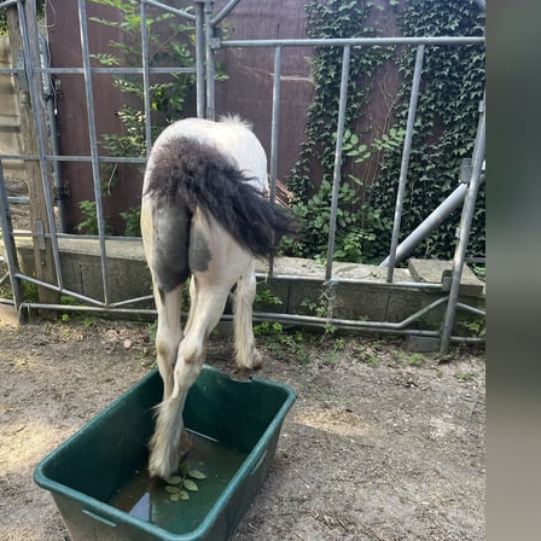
(1) What depth does the camera see the green plastic tub at? Use a full sentence.
Solution: The estimated depth of the green plastic tub from the camera is 1.59 m.
(2) Give me the range from the camera to the horse. Use a full sentence.
Solution: Along the camera's viewing axis, the horse is 1.43 m out.
(3) Grasp planning: width of the horse? Use a full sentence.
Solution: The span of the horse from edge to edge is 0.32 m.
(4) The wooden post located at <30, 138> is how far from the camera? Use a full sentence.
Solution: The distance from the camera to the wooden post located at <30, 138> comes out to 2.29 m.
(5) What's the spatial distance between the horse located at <202, 250> and the green plastic tub located at <145, 504>? Use a full sentence.
Solution: The horse located at <202, 250> and the green plastic tub located at <145, 504> are 0.72 m apart.
